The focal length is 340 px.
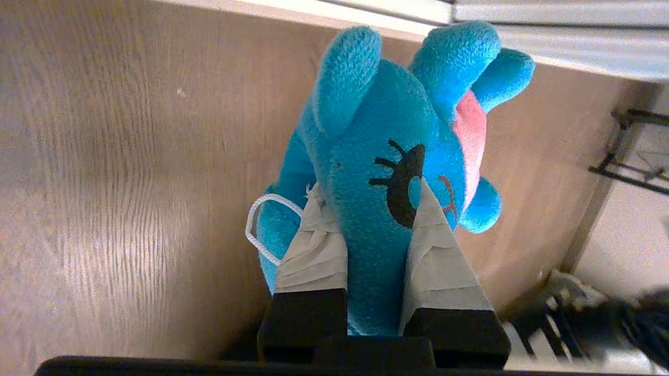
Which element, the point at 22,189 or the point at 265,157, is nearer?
the point at 22,189

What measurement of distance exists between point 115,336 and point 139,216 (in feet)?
0.65

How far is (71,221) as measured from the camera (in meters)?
0.43

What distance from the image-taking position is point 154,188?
0.48 meters

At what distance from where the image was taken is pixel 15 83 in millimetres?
361

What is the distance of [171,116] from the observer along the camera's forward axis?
467 mm

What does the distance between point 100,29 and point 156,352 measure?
1.615ft

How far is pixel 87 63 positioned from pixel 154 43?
8.1cm

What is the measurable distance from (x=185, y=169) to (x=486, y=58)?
18.06 inches

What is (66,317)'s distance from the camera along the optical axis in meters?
0.46

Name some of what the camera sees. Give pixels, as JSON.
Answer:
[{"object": "toy", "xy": [376, 130]}, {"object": "black rack", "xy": [637, 152]}]

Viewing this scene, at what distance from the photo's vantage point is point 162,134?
0.47 meters

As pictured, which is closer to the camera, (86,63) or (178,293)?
(86,63)

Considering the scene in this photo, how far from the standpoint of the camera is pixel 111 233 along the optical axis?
1.526 ft

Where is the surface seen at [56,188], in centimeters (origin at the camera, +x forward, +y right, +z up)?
(41.1, -34.4, 0.6)

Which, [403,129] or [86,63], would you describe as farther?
[86,63]

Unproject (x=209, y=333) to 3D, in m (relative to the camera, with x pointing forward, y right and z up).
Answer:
(0.621, -0.234, -0.259)

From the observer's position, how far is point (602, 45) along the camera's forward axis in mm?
436
